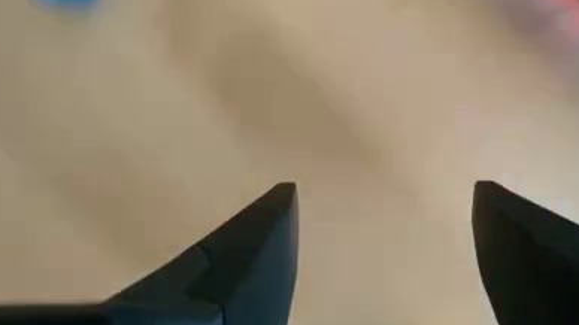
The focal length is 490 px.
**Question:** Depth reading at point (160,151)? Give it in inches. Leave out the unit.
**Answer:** 9.9

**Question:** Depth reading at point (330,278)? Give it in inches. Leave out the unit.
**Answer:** 10.0

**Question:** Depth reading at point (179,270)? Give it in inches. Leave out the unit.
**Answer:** 2.7

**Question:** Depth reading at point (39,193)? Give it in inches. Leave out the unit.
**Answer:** 10.2

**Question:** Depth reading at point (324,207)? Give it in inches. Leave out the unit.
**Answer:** 9.8

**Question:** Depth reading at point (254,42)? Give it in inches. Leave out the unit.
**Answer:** 9.4

